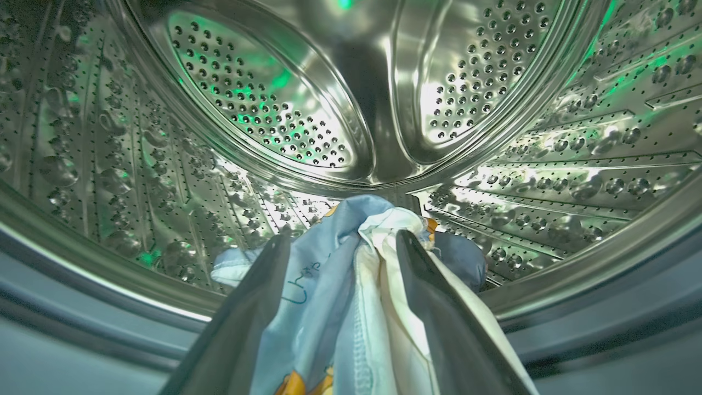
Is the separation between the steel drum at (351,82) and the camera under 210 millimeters? Return a boolean.
Answer: False
Does the camera see the spot at pixel (87,322) at a greater distance than the spot at pixel (591,148)? Return a boolean.
Answer: False
The spot at pixel (627,379) to the steel drum at (351,82), how far (millimetres)? Tell me briefly.
Answer: About 350 millimeters apart.
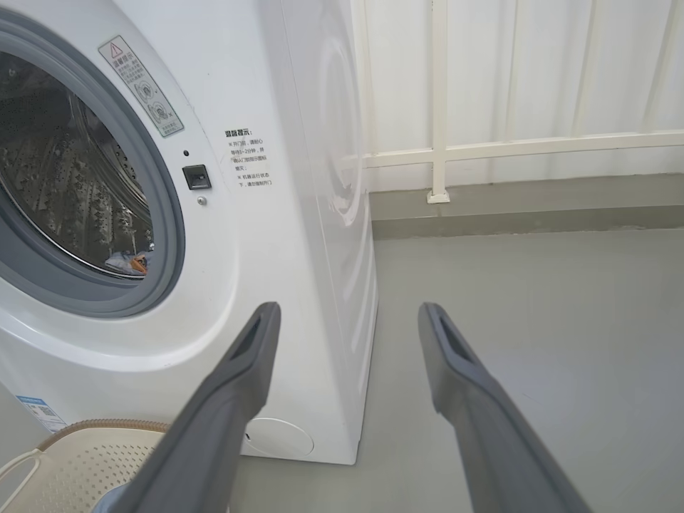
Is the separation between the spot at pixel (469,86) and the camera under 2000 millimeters? Return a boolean.
Answer: True
Does the camera see the spot at pixel (214,343) at a greater distance than the white railing at (524,143)? Return a boolean.
Answer: False
The white railing at (524,143) to the spot at pixel (469,86), how far (millimetres)? Tell me briefly.
Answer: About 232 millimeters apart.
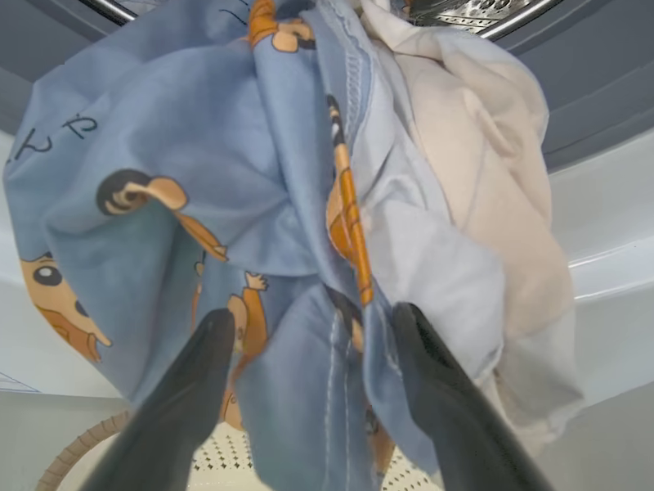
Is the separation between the spot at pixel (558,72) and the camera under 400 millimeters? Return a boolean.
Answer: True
The spot at pixel (597,190) to the spot at pixel (574,127), how far (millimetres)? Tell me briefly.
Answer: About 32 millimeters apart.
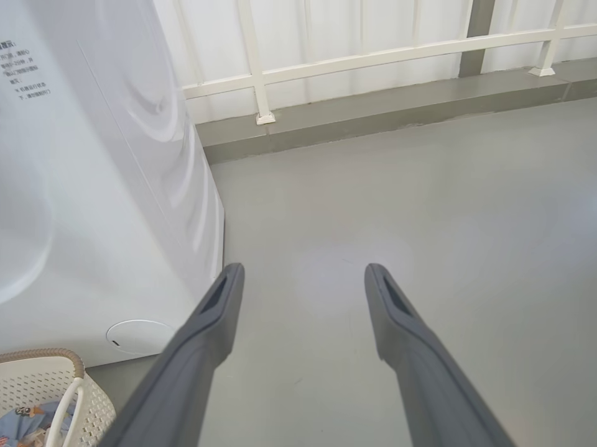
Is the separation between the white railing at (369,56) and the camera under 2000 millimeters? Return a boolean.
Answer: True
The white railing at (369,56) to the round cover at (139,336), how far (millimetres)? Tell me briefly.
Answer: About 1111 millimeters apart.
